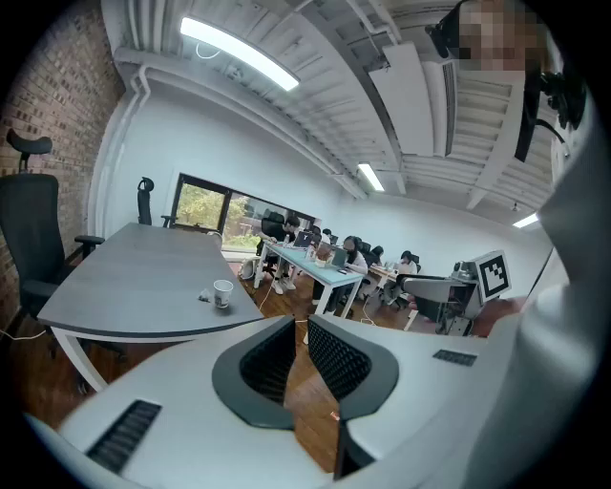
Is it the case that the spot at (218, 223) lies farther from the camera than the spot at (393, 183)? Nope
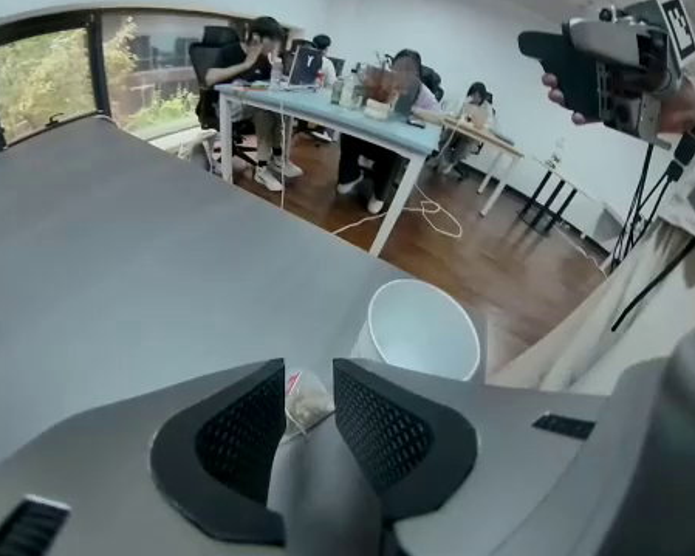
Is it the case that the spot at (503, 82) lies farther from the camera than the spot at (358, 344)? Yep
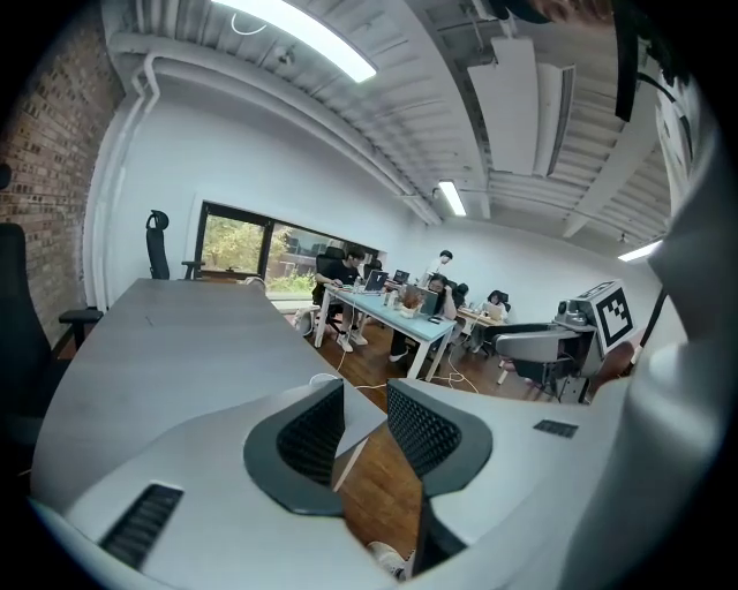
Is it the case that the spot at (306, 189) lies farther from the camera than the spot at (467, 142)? Yep
